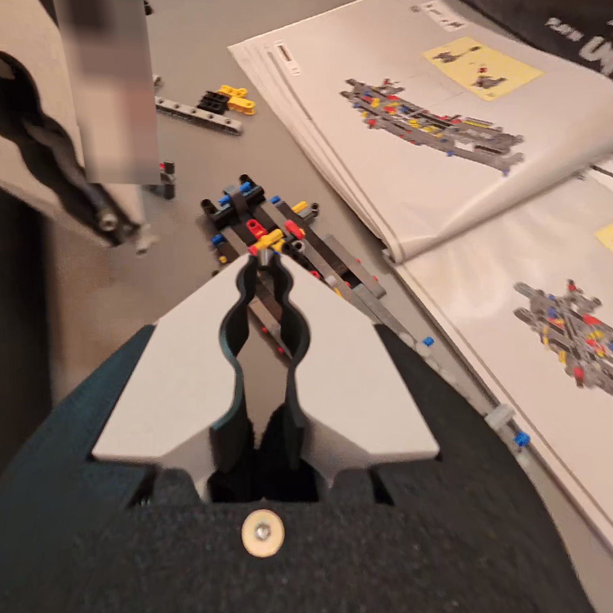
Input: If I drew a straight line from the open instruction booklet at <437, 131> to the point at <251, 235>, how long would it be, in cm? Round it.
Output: approximately 16cm
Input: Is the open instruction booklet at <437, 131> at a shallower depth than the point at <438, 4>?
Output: yes
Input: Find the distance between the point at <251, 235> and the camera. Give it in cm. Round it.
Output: approximately 23cm
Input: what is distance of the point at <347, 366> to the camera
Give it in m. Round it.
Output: approximately 0.08m
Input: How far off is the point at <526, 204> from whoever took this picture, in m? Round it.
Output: approximately 0.25m
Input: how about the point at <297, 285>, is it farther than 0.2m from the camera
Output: no
